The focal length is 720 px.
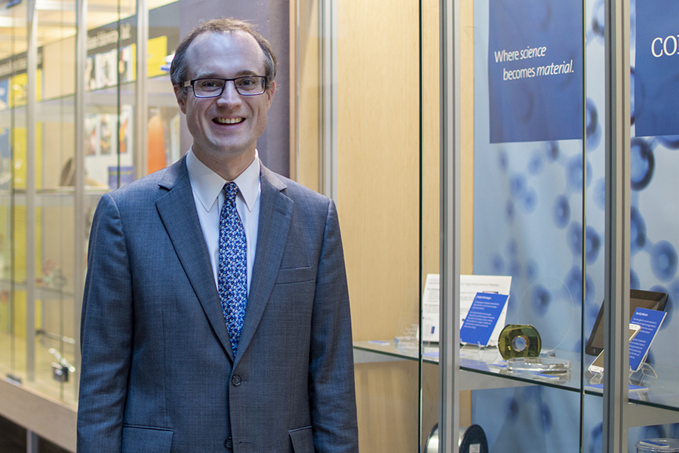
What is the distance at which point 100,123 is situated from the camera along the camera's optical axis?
379cm

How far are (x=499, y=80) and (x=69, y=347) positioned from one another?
3165 mm

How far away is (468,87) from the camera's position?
1874 millimetres

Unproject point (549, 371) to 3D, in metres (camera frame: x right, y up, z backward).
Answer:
(0.51, -0.35, -1.73)

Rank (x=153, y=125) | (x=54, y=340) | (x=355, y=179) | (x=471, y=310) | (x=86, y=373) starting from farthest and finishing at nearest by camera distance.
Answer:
(x=54, y=340) > (x=153, y=125) > (x=355, y=179) > (x=471, y=310) > (x=86, y=373)

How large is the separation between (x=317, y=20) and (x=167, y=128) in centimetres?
107

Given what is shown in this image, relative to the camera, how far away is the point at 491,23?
6.05ft

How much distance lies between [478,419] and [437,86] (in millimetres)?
879

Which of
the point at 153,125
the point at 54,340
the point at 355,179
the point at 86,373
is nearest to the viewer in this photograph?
the point at 86,373

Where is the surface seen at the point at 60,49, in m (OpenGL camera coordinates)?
(-1.61, 1.02, -4.15)

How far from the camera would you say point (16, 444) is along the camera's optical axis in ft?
15.1

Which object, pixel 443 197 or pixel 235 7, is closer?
pixel 443 197

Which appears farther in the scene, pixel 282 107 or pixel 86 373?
pixel 282 107

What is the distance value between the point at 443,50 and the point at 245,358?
95 cm

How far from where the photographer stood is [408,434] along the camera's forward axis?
2.04m

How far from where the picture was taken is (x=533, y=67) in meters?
1.77

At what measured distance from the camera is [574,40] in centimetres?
168

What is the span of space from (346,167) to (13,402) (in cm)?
302

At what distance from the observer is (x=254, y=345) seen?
5.11ft

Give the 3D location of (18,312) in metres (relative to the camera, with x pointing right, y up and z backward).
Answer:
(-2.08, -0.56, -4.66)

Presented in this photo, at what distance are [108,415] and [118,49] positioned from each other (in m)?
2.58

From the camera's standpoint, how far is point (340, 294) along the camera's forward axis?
1684mm

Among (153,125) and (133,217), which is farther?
(153,125)
